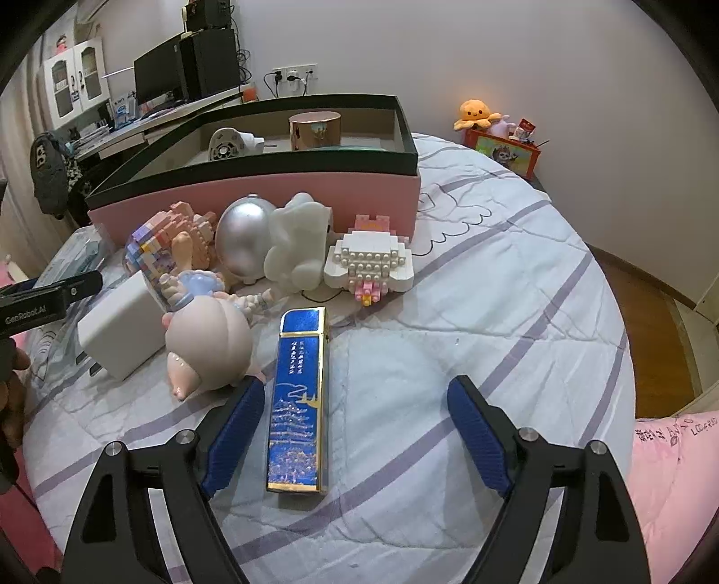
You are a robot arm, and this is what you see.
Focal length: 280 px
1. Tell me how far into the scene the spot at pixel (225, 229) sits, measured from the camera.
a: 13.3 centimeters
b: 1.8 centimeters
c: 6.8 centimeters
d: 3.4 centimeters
a
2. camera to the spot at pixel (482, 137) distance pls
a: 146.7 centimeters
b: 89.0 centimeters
b
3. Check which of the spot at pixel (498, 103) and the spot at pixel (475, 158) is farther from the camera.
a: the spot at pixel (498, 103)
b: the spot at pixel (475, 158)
a
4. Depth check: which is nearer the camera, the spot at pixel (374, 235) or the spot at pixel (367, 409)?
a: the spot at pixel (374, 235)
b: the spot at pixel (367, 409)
b
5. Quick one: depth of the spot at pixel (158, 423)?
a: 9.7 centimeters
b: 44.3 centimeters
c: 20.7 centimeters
a
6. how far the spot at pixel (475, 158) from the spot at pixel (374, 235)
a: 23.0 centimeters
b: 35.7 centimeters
a
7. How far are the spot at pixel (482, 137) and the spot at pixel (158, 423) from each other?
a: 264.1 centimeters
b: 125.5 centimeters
b
